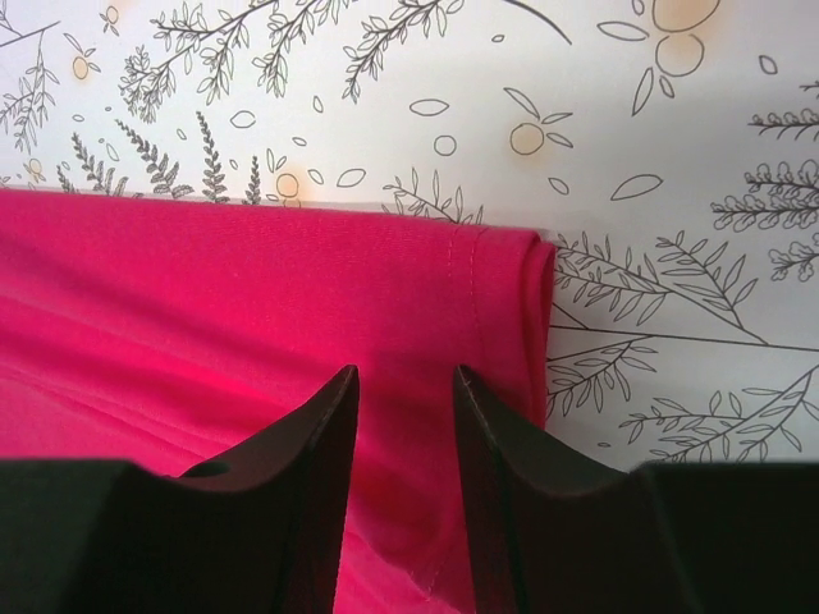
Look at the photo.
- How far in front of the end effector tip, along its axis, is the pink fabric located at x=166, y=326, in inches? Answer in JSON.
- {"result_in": 1.5}
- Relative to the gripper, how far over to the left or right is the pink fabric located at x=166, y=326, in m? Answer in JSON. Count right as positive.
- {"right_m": -0.092}
